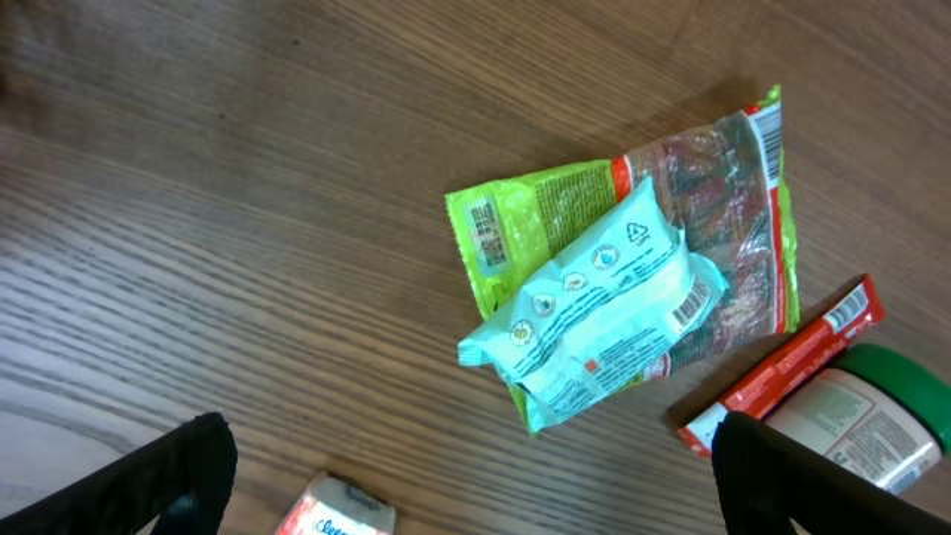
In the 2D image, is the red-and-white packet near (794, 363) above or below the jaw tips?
above
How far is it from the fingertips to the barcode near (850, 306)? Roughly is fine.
about 12 inches
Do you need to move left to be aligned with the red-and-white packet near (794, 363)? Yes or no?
no
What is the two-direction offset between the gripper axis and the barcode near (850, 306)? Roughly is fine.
right by 9 inches; down by 3 inches
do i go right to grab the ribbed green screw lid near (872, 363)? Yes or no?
yes
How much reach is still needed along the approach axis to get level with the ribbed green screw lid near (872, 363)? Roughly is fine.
about 6 inches
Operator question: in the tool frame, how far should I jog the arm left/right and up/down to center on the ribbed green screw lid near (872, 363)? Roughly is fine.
right by 9 inches; down by 4 inches
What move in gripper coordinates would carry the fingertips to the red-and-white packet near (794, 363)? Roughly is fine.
right by 8 inches; down by 4 inches; forward by 7 inches
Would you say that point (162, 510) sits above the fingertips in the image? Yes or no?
no
